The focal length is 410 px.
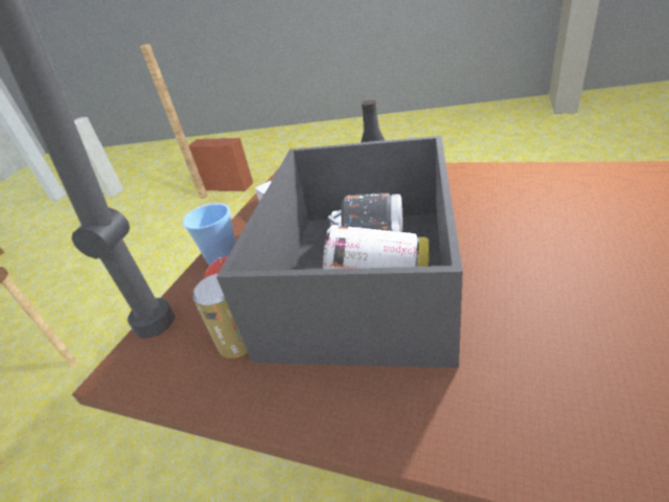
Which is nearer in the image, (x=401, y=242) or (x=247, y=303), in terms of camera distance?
(x=247, y=303)

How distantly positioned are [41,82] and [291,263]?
1.504 feet

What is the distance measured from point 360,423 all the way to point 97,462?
1.09m

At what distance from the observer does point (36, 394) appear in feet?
4.79

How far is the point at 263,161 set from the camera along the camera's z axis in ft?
9.43

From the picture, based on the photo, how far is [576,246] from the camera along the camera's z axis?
2.349 feet

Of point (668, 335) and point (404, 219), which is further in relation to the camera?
point (404, 219)

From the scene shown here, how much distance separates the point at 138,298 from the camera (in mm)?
661

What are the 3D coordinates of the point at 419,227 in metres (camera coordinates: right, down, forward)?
(0.173, -0.048, 0.831)

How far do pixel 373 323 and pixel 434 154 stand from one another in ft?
1.32

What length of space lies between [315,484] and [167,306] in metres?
0.67

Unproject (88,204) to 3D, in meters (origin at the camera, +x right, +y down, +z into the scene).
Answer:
(-0.336, -0.063, 0.557)

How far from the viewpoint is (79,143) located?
523 mm

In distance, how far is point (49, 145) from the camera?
0.51 metres

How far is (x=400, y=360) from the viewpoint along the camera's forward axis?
563mm

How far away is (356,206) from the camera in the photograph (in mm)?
655

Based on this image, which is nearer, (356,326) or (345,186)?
(356,326)
